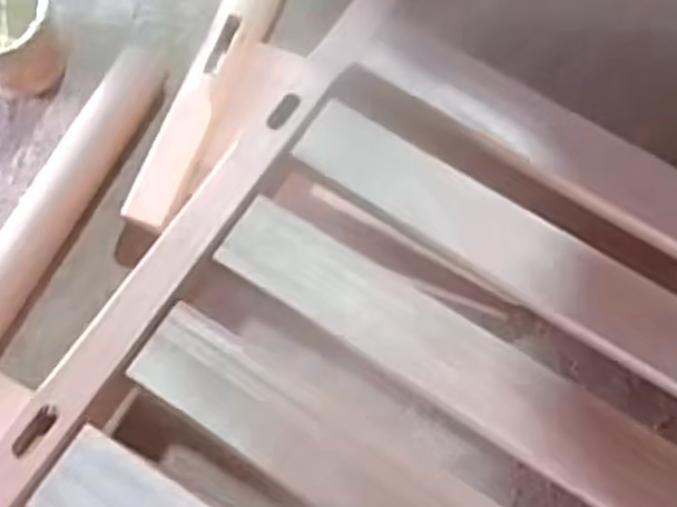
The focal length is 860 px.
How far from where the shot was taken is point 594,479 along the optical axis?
56.5cm

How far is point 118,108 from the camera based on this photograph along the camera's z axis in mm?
698

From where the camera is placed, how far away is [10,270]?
0.656 m

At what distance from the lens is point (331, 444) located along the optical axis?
0.538 meters

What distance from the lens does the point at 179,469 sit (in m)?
0.650

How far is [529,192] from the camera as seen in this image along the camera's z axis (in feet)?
2.128

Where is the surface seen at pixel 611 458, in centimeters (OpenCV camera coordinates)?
(17.3, 13.1, 56.8)

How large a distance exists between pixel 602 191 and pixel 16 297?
45.1 cm

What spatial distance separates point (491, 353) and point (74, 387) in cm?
26.8

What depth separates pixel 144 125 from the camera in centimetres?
71.7

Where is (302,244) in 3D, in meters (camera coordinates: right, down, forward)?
(-0.027, -0.007, 0.578)

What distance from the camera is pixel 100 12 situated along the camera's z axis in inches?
29.96

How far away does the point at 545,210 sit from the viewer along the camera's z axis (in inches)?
25.59

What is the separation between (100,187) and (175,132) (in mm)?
77

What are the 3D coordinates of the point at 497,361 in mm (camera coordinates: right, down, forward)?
(102, 71, 577)
